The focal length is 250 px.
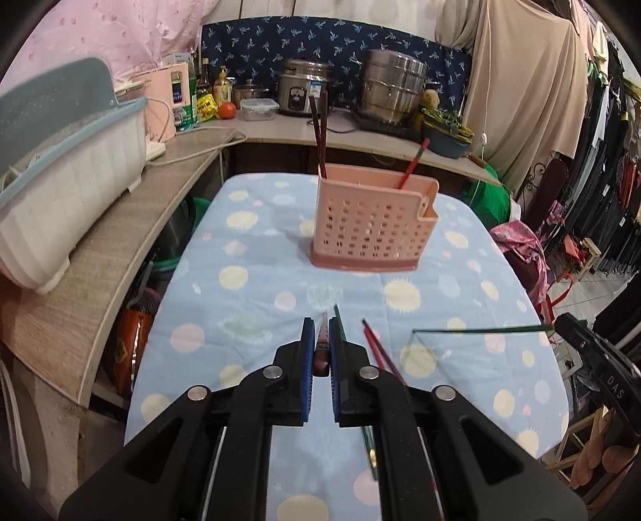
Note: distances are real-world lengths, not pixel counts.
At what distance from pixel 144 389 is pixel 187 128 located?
2.753 ft

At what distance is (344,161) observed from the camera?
2.826ft

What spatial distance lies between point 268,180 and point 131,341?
1.563 ft

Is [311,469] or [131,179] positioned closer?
[311,469]

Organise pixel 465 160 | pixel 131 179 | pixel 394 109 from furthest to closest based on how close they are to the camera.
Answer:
pixel 465 160, pixel 394 109, pixel 131 179

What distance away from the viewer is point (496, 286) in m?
0.40

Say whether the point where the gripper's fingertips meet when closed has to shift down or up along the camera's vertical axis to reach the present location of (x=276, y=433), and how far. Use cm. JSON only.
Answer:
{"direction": "down", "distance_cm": 14.9}

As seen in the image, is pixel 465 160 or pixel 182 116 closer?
pixel 182 116

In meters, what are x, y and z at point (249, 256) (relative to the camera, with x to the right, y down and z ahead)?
(-0.116, -0.005, 0.386)

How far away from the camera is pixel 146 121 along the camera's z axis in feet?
1.60

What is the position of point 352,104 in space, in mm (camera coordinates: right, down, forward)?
(173, -871, 1177)

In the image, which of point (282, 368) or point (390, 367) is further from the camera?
point (390, 367)

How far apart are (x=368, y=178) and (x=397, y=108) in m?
0.73

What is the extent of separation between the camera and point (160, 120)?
1.721 ft

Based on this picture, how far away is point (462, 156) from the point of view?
3.141ft

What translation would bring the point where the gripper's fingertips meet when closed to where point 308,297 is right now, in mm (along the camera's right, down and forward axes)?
(-18, 18, 213)

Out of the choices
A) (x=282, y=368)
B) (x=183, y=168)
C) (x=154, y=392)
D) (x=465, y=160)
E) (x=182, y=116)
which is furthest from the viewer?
(x=465, y=160)

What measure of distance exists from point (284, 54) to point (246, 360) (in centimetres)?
132.4

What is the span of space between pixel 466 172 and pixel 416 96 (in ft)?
1.23

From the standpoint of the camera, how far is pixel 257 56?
0.91 m

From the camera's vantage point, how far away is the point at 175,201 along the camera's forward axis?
1.227ft

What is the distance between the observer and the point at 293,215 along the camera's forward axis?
0.48m

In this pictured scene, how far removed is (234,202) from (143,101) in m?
0.30

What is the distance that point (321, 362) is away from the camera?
100mm

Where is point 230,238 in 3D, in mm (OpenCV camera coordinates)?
(-160, -38, 410)

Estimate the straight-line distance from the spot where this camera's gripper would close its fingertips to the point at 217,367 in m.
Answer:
0.20

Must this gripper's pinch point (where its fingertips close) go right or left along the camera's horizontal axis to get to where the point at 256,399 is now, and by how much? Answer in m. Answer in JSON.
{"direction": "left", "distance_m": 0.019}
